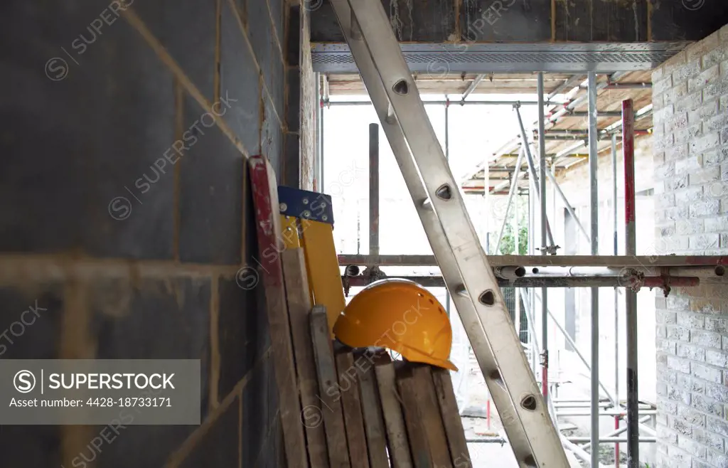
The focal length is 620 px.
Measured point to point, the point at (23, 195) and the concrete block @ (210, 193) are 309mm apart.
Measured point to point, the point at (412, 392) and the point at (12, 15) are 805mm apart.
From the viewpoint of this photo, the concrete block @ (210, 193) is 910mm away.
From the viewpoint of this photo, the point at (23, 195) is 626mm away.
